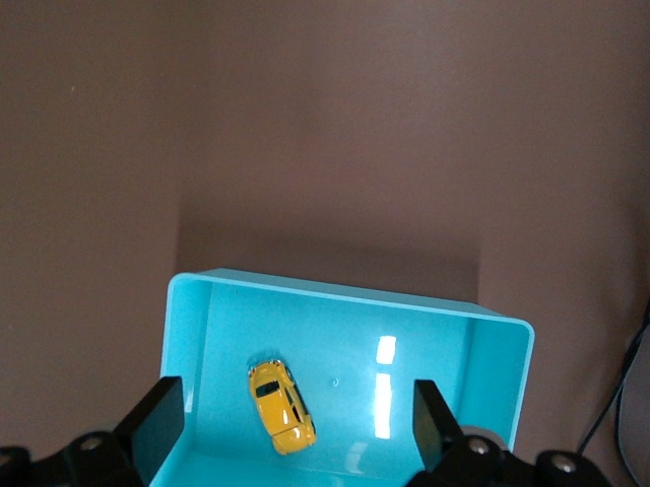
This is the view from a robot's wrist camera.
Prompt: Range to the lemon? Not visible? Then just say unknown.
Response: unknown

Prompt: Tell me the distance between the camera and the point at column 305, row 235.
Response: around 43.1 cm

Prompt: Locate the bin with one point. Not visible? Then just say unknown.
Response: column 498, row 355

